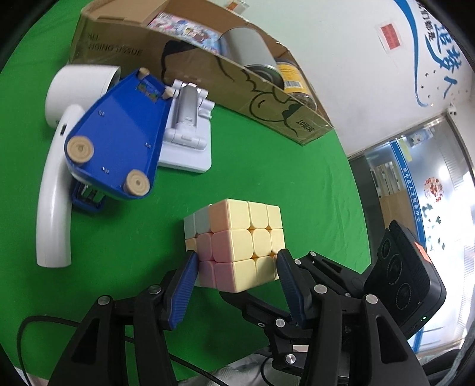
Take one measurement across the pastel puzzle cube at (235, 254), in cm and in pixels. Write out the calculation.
Real span ≈ 5.7 cm
Edges: (228, 198), (241, 291)
Apparent span = √((241 - 228)² + (291 - 198)²) = 94 px
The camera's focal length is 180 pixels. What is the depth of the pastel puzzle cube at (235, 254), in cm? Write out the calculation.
Distance = focal length × real span / apparent span = 180 × 5.7 / 94 = 10.9 cm
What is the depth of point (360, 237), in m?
0.468
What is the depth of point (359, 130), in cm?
177.5
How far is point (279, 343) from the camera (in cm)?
9.3
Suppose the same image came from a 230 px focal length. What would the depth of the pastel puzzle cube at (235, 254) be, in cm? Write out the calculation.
Distance = focal length × real span / apparent span = 230 × 5.7 / 94 = 13.9 cm
